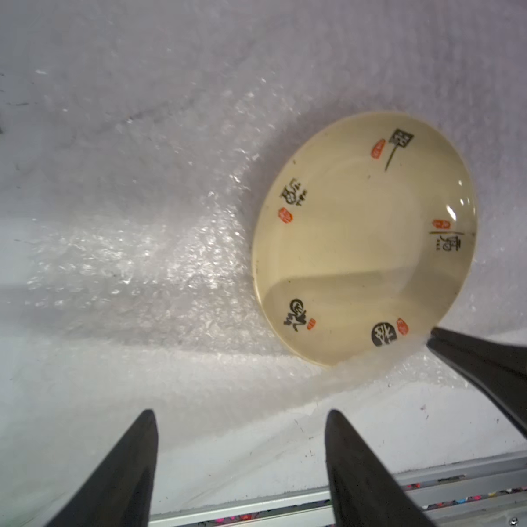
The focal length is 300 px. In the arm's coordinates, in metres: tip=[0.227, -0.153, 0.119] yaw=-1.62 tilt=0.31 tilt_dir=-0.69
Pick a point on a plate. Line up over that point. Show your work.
Plate: pixel (364, 237)
Going straight down, the gripper lands at: (217, 306)
Offset right in the image ≈ 0.100 m
Offset up in the image ≈ 0.039 m
Image right, in the arm's axes = (cos(yaw), sin(yaw)) = (cos(-1.62), sin(-1.62)) = (-0.049, -0.999)
Image up, in the arm's axes = (-sin(yaw), cos(yaw)) = (0.999, -0.049)
Move = offset right × image right + offset up × image up = 0.100 × (-0.049, -0.999) + 0.039 × (0.999, -0.049) = (0.034, -0.102) m
New position = tip + move = (0.227, -0.153) + (0.034, -0.102) = (0.261, -0.255) m
Length of the move = √(0.034² + (-0.102)²) = 0.108 m
Lined up before moving (within 0.02 m)? 0.108 ≥ 0.02, so no
